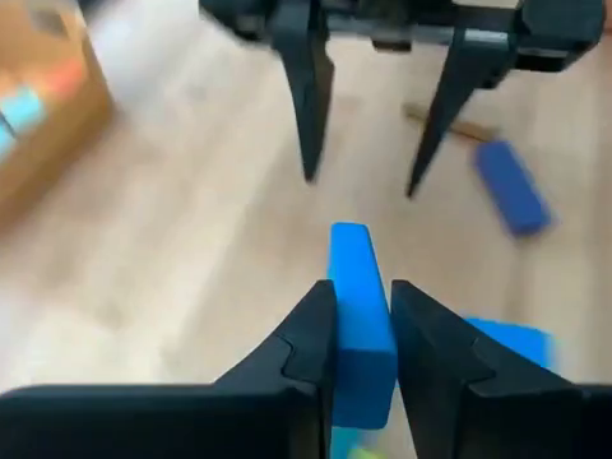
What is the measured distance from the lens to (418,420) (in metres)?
0.077

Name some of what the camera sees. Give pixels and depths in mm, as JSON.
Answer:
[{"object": "block", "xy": [361, 306], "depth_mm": 100}]

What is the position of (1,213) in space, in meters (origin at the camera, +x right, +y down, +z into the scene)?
(-0.232, -0.012, 0.321)

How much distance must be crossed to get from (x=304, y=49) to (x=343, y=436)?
19.5 cm

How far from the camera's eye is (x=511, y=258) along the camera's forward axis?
269 millimetres

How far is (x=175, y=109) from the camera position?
379 mm

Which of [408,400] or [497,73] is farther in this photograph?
[497,73]

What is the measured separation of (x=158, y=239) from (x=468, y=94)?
0.227m

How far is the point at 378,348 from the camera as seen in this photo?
0.276 feet

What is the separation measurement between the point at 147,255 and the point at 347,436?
183mm

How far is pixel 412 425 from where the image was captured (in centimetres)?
8.0

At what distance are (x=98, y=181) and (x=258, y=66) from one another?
0.592ft

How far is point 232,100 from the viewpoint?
14.91 inches

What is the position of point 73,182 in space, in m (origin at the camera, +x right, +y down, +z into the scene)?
(-0.190, -0.038, 0.342)

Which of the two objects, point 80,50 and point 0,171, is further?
point 80,50

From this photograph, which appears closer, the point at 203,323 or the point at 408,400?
the point at 408,400

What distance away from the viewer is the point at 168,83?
15.76 inches

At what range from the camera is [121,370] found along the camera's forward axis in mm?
255
